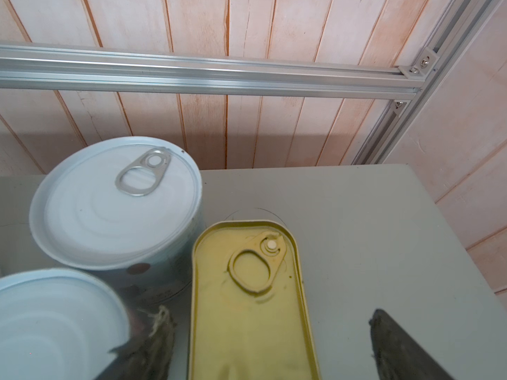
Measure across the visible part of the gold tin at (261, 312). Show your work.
Actual span ≈ 5.4 cm
Opposite edges: (191, 312), (307, 312)
Span in pixels = 307 - 191 = 116 px
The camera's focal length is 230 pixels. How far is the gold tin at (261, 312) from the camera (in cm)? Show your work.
Distance = focal length · actual span / span in pixels = 230 · 5.4 / 116 = 10.7 cm
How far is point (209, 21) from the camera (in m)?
0.27
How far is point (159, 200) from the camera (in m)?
0.12
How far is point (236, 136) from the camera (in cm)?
39.3
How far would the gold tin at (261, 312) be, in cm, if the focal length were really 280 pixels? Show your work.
Distance = focal length · actual span / span in pixels = 280 · 5.4 / 116 = 13.0 cm
